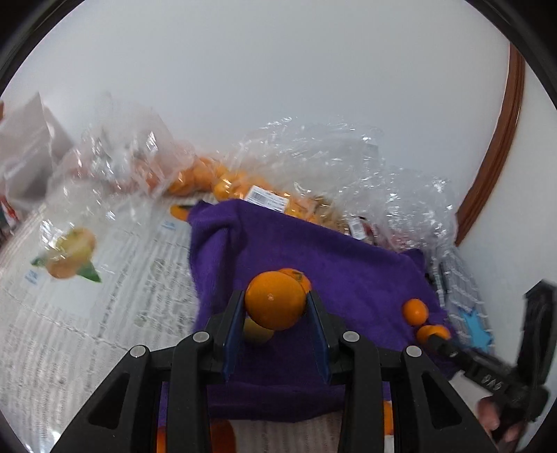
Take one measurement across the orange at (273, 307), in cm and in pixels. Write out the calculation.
Real size ≈ 3.3 cm
Endpoints: (270, 330), (280, 270)
Size in the image = sqrt((280 - 270)^2 + (330 - 270)^2) = 61 px
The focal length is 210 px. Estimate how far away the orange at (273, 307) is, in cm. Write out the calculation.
Distance = focal length * real size / size in the image = 210 * 3.3 / 61 = 11.4 cm
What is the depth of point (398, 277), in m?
0.313
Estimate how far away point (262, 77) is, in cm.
28.4
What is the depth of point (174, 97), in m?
0.279
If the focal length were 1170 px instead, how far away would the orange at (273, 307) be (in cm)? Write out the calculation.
Distance = focal length * real size / size in the image = 1170 * 3.3 / 61 = 63.3 cm
